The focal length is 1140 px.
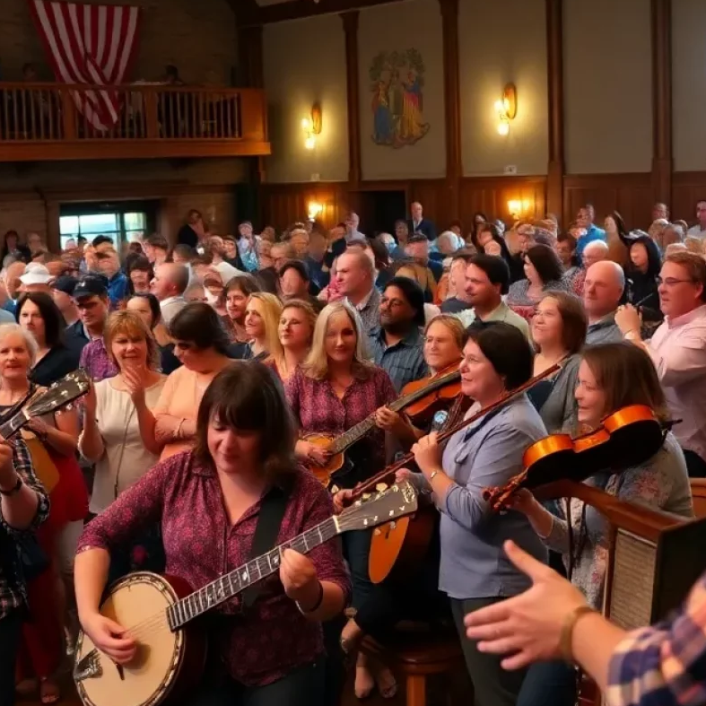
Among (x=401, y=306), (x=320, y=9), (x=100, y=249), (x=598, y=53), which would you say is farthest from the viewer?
(x=320, y=9)

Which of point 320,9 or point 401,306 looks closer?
point 401,306

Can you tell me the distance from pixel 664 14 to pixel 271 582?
43.2 feet

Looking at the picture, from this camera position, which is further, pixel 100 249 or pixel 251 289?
pixel 100 249

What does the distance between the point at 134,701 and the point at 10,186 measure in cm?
1509

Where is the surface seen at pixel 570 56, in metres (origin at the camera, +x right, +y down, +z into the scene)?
(2.93, -4.00, 15.24)

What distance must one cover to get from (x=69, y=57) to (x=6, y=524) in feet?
47.9

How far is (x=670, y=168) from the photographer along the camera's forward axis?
1449 cm

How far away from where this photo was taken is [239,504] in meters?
2.66

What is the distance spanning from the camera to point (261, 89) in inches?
718

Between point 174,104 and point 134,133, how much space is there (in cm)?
83

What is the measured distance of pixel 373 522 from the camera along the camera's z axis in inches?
92.6

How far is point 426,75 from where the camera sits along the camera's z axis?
667 inches

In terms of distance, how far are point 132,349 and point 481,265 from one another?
1708 mm

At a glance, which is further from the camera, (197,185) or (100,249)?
(197,185)

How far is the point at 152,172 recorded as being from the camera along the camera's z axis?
18.1 m

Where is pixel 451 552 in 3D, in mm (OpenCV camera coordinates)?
(269, 543, 3112)

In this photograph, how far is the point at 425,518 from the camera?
141 inches

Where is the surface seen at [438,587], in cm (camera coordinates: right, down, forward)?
(25, 70, 340)

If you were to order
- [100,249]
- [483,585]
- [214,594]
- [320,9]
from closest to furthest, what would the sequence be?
[214,594], [483,585], [100,249], [320,9]

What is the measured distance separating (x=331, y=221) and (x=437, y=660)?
610 inches

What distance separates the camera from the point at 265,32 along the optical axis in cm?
1902

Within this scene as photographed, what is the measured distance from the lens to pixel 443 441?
3.22 meters
